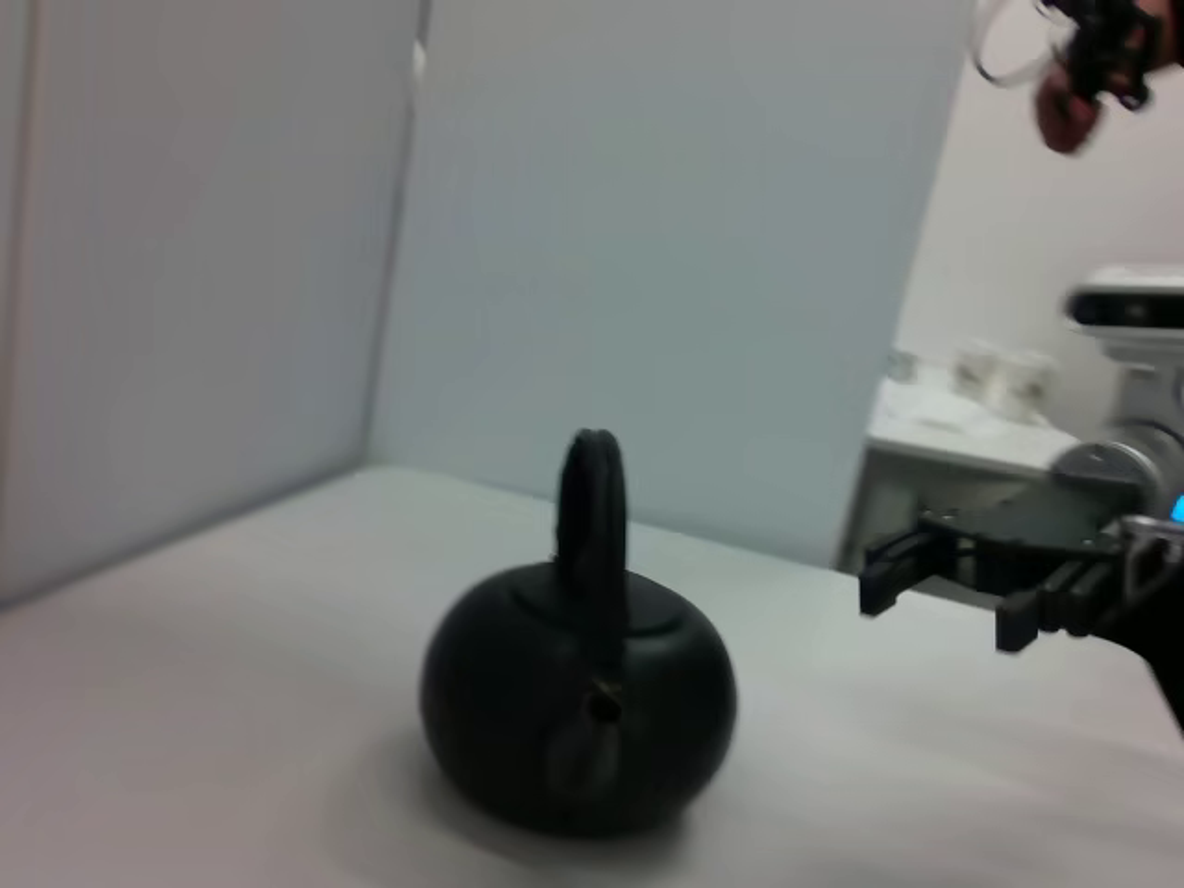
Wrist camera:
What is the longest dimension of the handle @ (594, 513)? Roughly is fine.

3in

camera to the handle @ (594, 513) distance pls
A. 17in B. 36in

A

